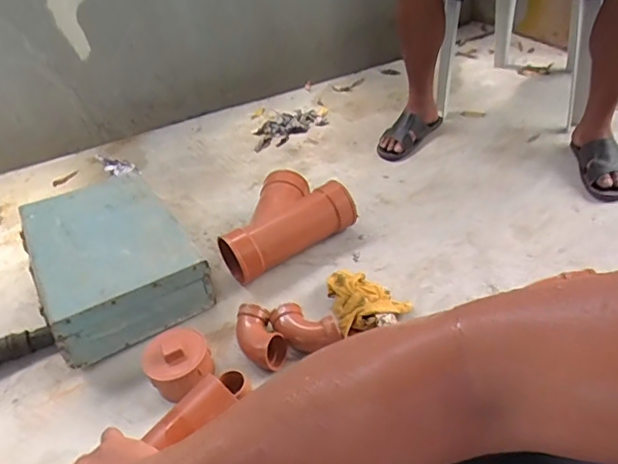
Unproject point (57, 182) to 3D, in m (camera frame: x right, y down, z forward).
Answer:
(-0.762, -0.151, 1.535)

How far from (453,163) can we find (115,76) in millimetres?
1250

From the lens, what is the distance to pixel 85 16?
5.494 feet

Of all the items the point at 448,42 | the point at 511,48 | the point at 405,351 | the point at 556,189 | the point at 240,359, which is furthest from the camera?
the point at 448,42

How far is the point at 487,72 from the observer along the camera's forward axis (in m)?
1.39

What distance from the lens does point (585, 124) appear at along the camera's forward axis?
3.098ft

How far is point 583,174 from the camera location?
1.05m

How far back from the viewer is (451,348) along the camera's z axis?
0.878 ft

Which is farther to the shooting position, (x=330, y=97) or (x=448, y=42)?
(x=330, y=97)

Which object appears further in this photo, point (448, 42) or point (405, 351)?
point (448, 42)

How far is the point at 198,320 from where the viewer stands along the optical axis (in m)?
1.01

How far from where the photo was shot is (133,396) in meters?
0.89

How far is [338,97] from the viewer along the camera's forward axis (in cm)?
169.4

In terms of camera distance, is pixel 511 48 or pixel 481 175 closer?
pixel 481 175

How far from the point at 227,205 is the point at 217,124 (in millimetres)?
453

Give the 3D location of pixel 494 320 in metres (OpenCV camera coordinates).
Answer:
(0.096, 0.046, 0.262)

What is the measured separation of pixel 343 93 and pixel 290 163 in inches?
16.78

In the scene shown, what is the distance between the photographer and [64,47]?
5.568ft

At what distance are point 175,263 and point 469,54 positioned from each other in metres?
1.07

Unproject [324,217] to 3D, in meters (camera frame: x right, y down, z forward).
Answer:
(0.034, -0.032, 1.117)

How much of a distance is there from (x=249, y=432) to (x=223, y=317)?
2.299 ft

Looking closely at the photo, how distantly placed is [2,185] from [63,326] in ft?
3.01

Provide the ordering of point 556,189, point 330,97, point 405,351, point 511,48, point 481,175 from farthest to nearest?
point 330,97, point 511,48, point 481,175, point 556,189, point 405,351
